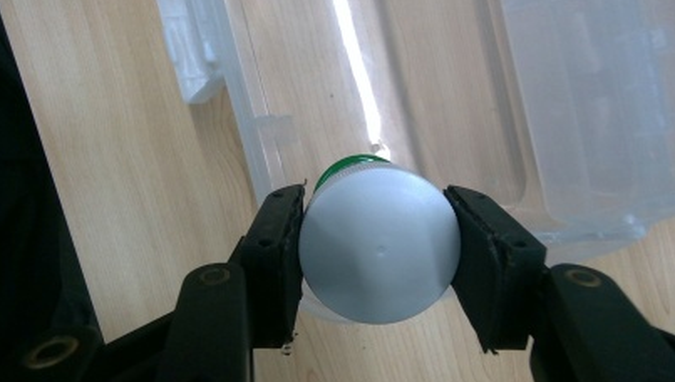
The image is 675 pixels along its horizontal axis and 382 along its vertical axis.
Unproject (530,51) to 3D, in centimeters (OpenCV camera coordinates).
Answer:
(14.3, -10.4, 26.7)

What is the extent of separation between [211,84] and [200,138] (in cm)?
7.7

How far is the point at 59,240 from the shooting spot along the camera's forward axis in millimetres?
317

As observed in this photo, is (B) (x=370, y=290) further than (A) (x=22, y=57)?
No

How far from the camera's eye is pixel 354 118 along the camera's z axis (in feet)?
0.855

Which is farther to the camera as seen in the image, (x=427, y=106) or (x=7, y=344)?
(x=7, y=344)

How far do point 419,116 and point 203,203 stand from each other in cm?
16.6

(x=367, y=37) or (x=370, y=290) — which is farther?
(x=367, y=37)

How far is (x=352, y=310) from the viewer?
3.57 inches

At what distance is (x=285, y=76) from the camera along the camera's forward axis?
256mm

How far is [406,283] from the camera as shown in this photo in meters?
0.089

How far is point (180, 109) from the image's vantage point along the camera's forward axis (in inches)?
9.97

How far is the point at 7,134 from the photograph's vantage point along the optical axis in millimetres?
295

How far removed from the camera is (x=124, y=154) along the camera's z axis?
252 millimetres

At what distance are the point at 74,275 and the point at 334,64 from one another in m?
0.290

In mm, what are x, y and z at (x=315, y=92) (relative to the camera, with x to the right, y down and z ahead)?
(-15, -69, 258)

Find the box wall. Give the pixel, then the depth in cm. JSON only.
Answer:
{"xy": [248, 131], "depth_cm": 16.5}

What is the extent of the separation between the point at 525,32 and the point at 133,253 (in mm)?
325
